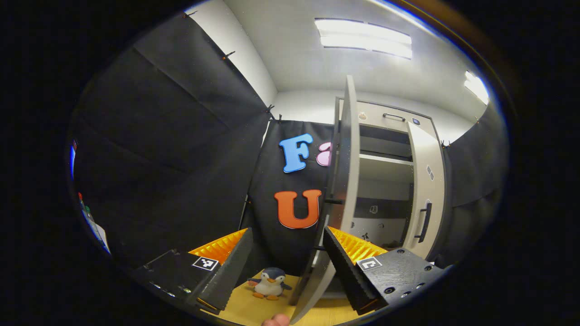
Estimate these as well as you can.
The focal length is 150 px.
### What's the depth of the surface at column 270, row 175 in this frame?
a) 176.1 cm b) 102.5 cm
b) 102.5 cm

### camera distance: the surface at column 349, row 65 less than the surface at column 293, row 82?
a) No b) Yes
b) Yes

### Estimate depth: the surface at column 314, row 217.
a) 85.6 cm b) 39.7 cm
a) 85.6 cm

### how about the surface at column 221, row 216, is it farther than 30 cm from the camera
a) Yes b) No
a) Yes

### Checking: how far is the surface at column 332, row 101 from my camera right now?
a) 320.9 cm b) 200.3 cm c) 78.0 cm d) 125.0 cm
b) 200.3 cm

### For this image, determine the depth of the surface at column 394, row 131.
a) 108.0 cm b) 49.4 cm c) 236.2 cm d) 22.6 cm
b) 49.4 cm

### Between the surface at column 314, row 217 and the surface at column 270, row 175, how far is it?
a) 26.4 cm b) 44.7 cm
b) 44.7 cm

